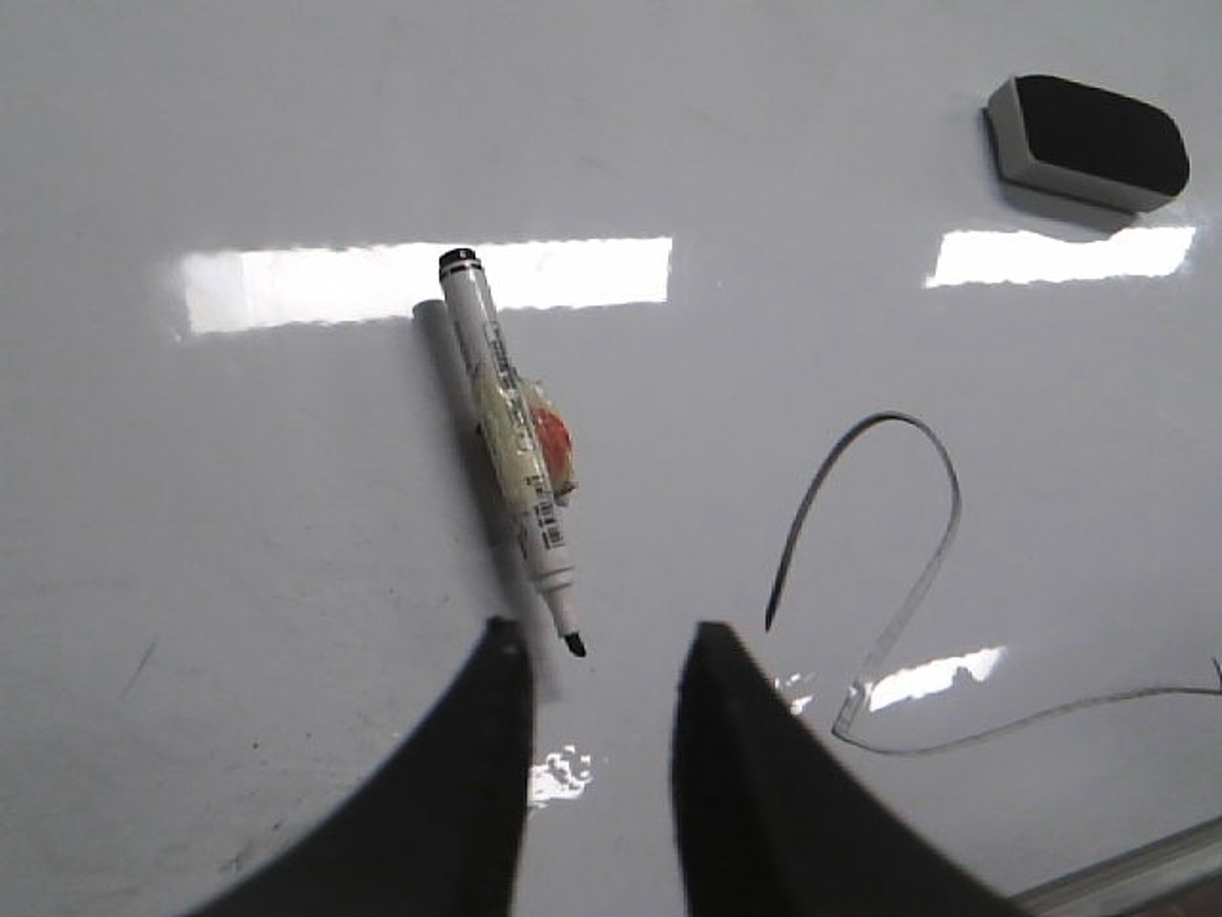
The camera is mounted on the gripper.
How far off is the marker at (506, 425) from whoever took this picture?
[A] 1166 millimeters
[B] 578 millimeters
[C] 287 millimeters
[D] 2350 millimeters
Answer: C
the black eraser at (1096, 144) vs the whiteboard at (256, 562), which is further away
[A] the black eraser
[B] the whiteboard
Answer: A
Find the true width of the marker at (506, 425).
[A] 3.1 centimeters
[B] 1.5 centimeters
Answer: B
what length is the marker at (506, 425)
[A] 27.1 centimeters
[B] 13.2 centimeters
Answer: B
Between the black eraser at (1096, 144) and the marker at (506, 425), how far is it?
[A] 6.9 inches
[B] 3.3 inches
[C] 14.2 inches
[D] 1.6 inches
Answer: C
